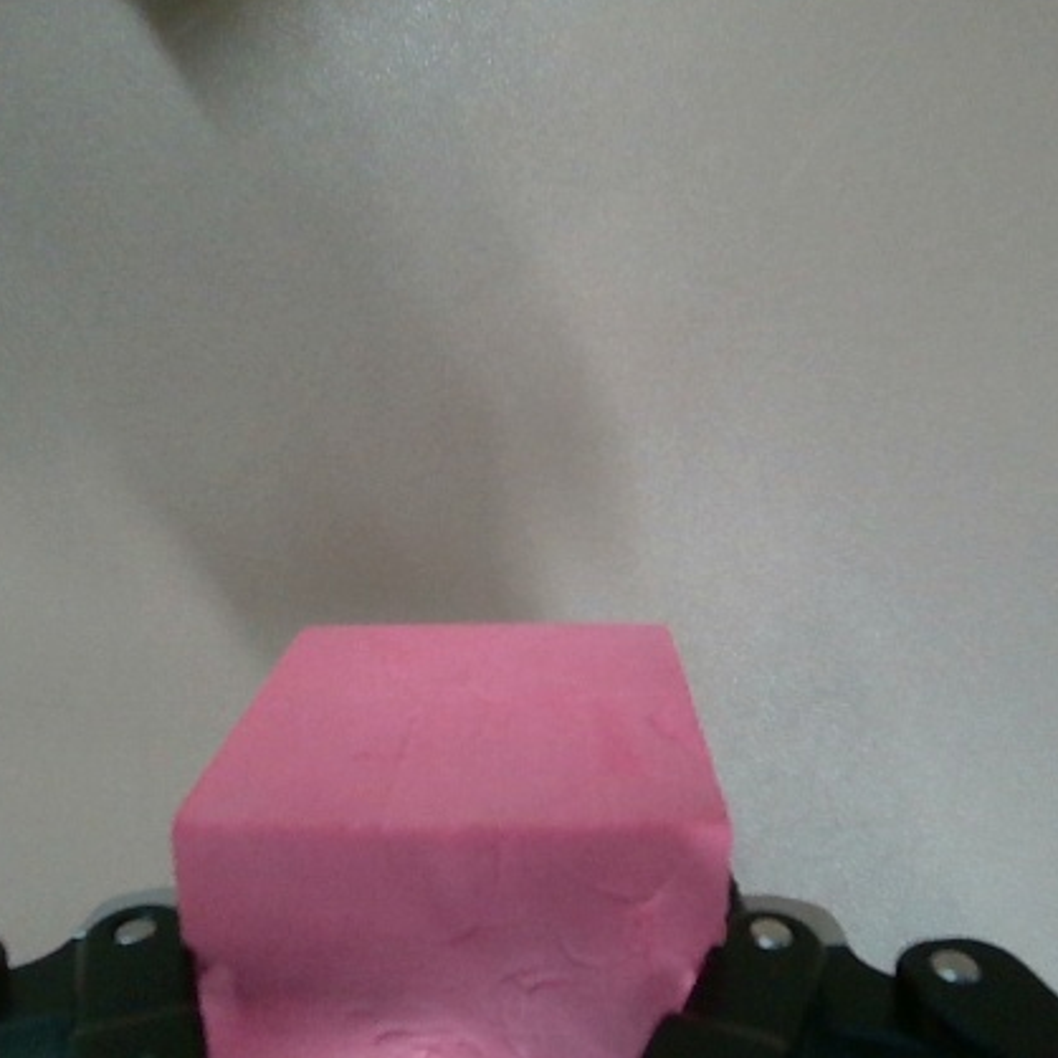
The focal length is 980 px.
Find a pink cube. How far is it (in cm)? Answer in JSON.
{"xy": [449, 846], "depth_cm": 10.4}
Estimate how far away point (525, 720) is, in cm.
12.8
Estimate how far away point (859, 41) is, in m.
0.211
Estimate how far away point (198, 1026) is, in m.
0.090
